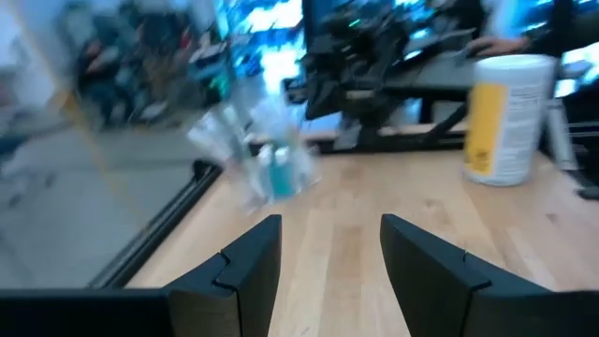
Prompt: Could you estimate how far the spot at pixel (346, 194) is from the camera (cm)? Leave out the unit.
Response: 60.0

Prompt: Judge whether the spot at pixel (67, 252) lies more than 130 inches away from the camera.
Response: No

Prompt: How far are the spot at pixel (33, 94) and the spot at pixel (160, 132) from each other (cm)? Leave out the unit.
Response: 165.5

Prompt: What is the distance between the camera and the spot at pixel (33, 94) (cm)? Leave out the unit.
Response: 393.3

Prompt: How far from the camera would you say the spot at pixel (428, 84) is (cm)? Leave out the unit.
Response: 99.4

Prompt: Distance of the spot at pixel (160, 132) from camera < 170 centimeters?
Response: No

